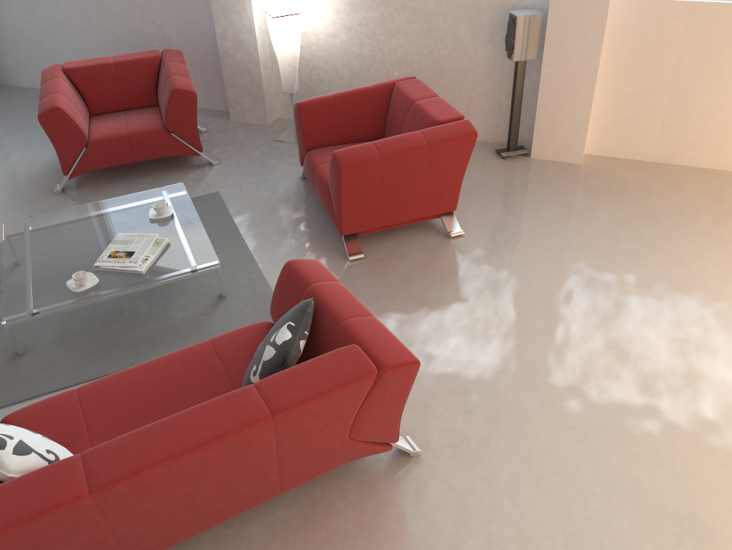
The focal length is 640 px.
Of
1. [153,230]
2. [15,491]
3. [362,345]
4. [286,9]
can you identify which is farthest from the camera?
[286,9]

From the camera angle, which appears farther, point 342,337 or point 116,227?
point 116,227

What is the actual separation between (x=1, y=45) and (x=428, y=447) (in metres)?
6.57

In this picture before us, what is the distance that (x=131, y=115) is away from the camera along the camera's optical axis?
5310 millimetres

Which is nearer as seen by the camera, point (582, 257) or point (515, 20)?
point (582, 257)

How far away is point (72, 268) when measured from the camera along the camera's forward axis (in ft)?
12.1

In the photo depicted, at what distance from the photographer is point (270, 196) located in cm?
488

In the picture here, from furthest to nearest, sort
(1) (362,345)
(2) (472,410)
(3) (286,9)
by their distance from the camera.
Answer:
1. (3) (286,9)
2. (2) (472,410)
3. (1) (362,345)

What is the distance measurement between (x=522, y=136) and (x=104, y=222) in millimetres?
3323

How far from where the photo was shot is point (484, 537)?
2.57 meters

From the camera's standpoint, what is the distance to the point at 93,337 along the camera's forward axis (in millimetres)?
3636

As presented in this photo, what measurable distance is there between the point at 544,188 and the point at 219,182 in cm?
250

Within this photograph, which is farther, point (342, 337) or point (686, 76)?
point (686, 76)

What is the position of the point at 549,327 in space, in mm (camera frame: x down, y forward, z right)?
(288, 3565, 1018)

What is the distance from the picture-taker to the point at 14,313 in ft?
11.1

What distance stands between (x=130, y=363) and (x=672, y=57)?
418 cm

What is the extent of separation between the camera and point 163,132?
5.05 meters

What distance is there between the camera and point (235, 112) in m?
6.03

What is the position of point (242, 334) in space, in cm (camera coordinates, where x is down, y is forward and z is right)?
(28, 301, -58)

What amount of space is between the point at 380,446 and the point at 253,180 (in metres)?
2.95

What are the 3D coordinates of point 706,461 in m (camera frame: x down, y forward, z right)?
(0.81, 2.81, 1.49)

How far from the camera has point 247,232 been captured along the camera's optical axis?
449 cm

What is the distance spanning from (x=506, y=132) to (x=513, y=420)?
3.05 m
